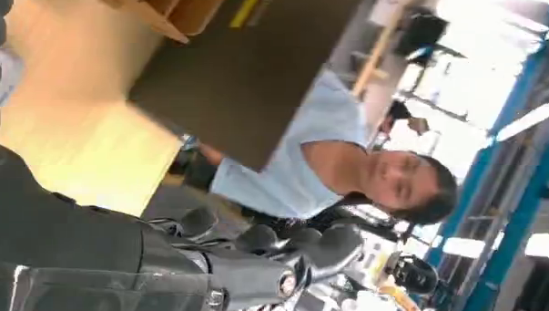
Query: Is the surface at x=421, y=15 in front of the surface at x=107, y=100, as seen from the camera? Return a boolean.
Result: False
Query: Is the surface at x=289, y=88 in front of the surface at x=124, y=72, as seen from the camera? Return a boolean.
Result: True
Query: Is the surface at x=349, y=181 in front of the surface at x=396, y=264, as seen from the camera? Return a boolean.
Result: True
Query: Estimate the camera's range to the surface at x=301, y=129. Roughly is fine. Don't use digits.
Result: One hundred ten centimetres.
